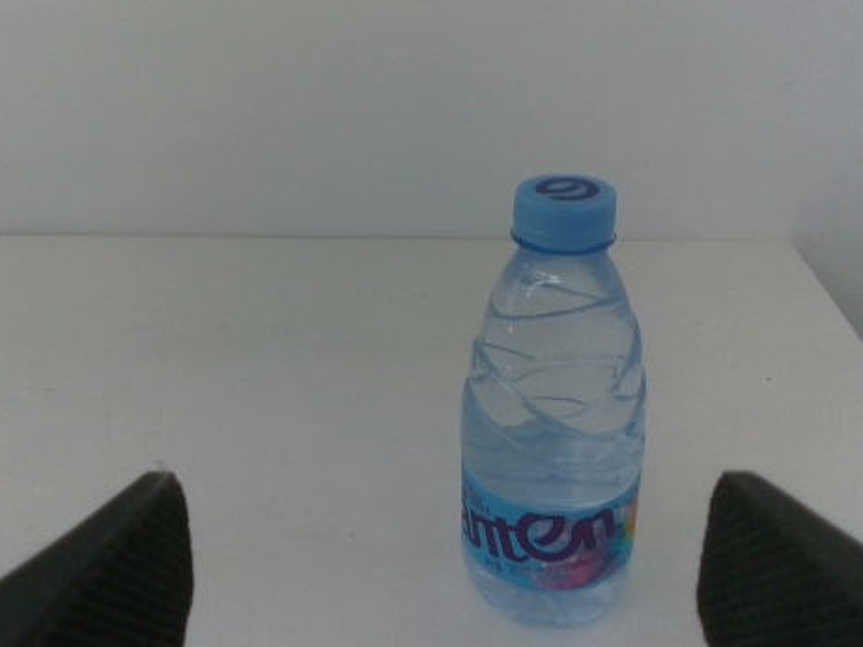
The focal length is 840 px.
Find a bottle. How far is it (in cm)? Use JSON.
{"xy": [553, 412], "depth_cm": 26.5}
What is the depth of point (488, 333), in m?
0.271
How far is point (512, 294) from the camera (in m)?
0.261
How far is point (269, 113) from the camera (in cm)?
61.5
